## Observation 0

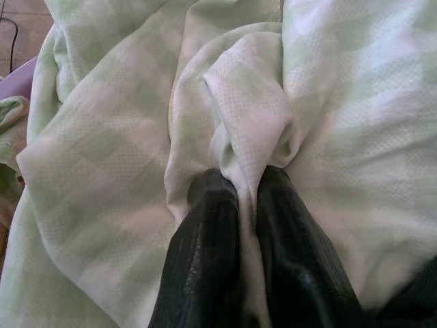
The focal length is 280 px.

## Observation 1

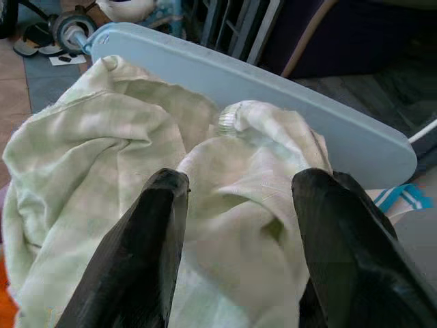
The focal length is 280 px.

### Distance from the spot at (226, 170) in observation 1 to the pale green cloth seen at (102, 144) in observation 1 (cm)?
7.7

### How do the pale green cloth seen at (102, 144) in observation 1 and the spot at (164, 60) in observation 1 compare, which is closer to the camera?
pale green cloth seen at (102, 144) in observation 1

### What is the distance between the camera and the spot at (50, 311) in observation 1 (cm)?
12.9

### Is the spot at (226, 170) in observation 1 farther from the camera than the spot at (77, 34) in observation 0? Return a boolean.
true

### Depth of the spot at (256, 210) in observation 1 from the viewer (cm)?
14.1

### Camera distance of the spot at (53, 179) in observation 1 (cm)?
14.8

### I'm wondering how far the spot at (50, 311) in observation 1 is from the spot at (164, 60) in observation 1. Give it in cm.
24.6

